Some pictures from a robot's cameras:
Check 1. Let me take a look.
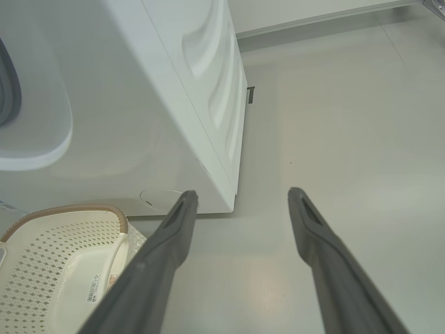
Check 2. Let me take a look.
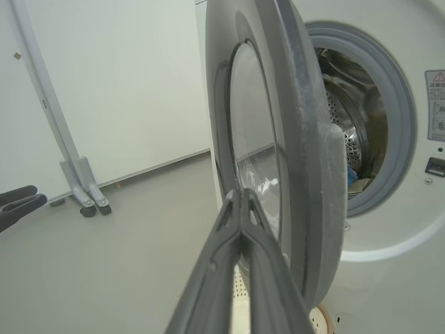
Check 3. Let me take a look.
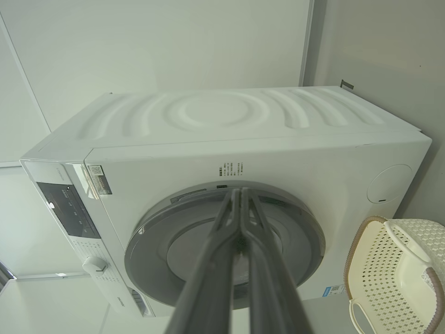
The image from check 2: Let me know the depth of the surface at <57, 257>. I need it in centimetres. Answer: 85.1 centimeters.
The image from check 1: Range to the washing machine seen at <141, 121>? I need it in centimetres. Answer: 27.3 centimeters.
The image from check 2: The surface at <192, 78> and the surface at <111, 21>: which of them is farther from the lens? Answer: The surface at <192, 78>.
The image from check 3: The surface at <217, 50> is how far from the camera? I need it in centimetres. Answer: 85.7 centimeters.
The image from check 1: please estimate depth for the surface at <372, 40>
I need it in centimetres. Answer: 69.7 centimeters.
